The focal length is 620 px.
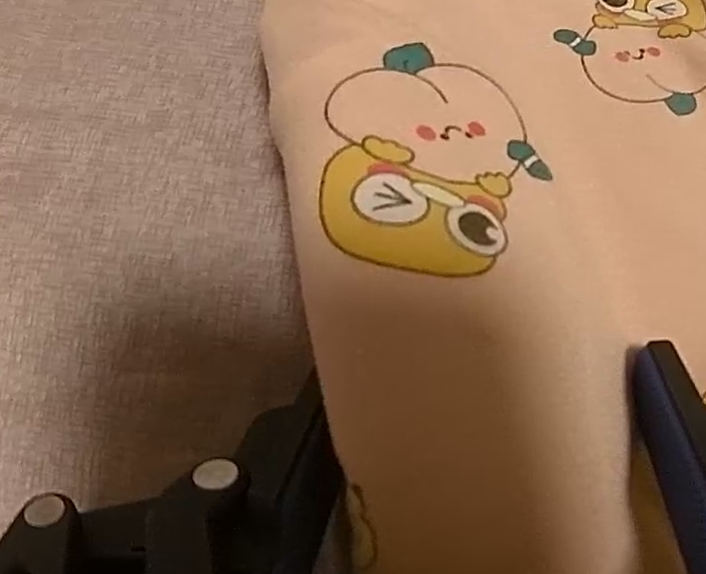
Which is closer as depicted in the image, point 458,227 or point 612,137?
point 458,227

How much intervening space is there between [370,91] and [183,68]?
67 mm

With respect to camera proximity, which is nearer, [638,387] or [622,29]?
[638,387]

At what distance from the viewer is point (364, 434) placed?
8.9 cm

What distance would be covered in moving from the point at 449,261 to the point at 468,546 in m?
0.04

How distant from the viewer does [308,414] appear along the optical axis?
9.7 cm

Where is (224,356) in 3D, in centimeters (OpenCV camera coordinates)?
(-2.7, 1.4, 12.6)

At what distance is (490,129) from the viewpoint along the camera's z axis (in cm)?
11.0

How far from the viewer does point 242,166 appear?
0.14 m

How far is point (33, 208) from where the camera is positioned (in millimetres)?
133

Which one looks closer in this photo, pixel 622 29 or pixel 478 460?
pixel 478 460

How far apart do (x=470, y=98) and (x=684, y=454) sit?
7.5cm

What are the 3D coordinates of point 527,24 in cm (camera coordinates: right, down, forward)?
(3.9, -6.1, 12.8)

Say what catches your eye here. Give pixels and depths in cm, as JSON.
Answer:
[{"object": "mauve bedspread", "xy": [1, 107], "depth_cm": 14.1}, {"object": "small peach garment", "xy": [503, 169], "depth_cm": 10.6}]

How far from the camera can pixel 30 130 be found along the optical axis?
0.14 meters

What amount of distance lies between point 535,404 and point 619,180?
0.06 meters

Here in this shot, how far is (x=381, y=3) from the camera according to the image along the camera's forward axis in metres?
0.12

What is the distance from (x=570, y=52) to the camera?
129mm
